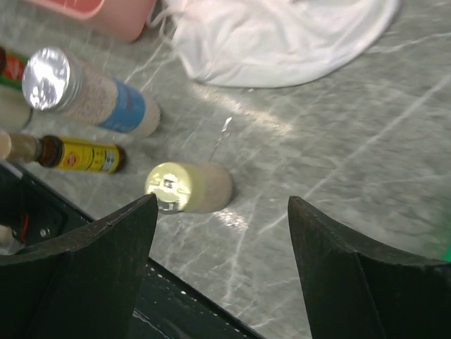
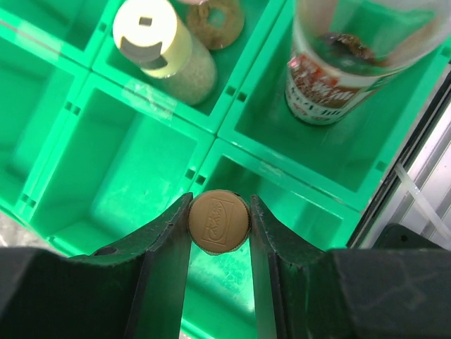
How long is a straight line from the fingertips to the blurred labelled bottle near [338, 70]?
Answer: 0.086m
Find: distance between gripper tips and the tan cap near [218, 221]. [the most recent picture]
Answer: 0.023m
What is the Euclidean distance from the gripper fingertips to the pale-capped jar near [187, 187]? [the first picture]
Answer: 0.098m
